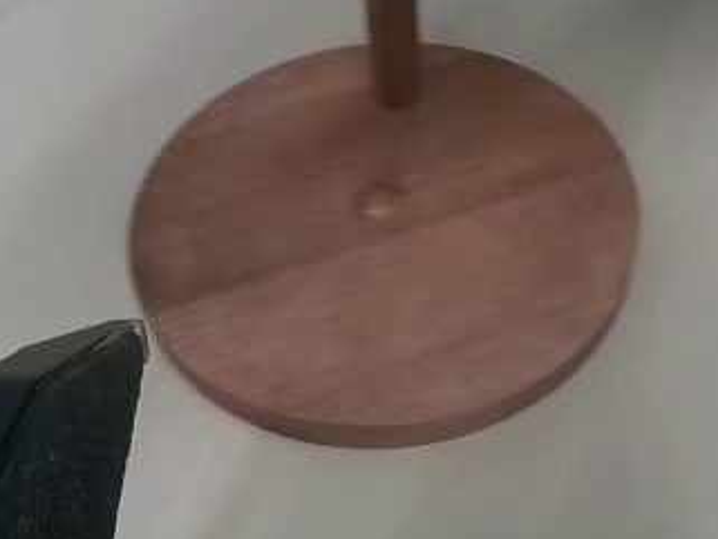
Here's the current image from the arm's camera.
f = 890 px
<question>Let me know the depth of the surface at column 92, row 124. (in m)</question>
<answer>It's roughly 0.295 m from the lens.</answer>
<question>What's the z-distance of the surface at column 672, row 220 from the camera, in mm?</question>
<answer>245 mm, roughly.</answer>
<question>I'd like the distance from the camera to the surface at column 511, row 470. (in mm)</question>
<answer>Roughly 206 mm from the viewpoint.</answer>
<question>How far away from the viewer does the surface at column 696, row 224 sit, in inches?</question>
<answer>Maybe 9.6 in.</answer>
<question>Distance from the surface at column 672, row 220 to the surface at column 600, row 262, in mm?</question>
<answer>Roughly 32 mm in a straight line.</answer>
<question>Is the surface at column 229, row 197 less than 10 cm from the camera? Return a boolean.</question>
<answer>false</answer>
